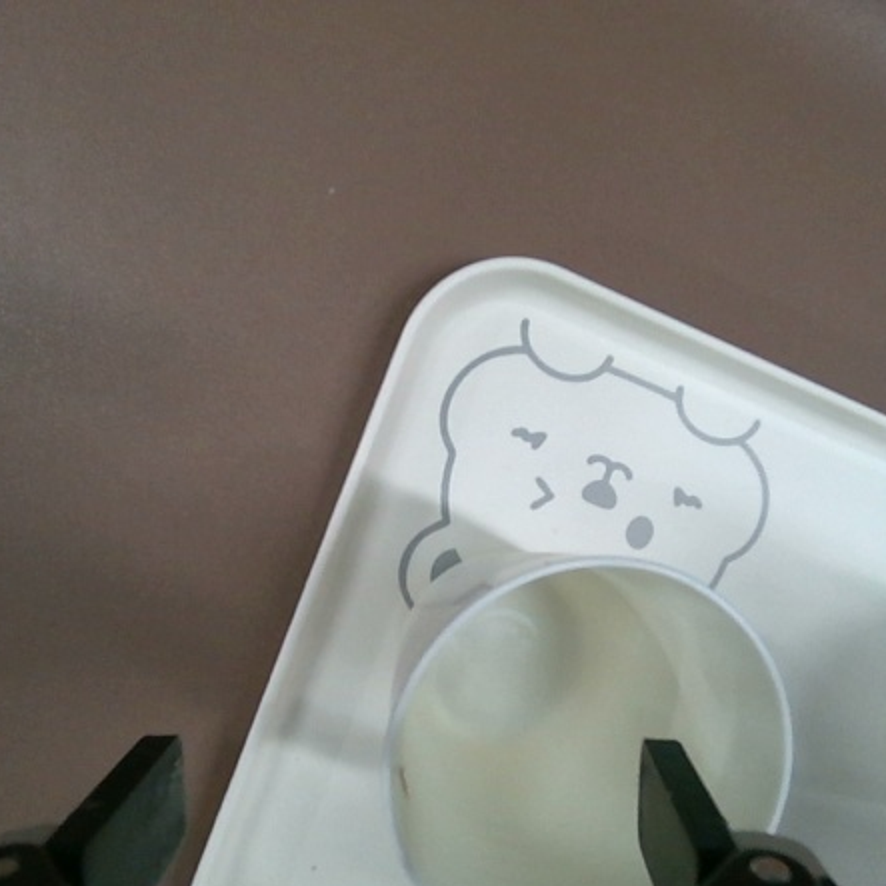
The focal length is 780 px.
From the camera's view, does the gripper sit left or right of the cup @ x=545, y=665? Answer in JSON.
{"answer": "left"}
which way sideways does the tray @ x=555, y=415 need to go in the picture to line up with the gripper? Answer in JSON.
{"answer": "left"}
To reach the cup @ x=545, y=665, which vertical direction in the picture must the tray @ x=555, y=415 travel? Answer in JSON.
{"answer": "down"}
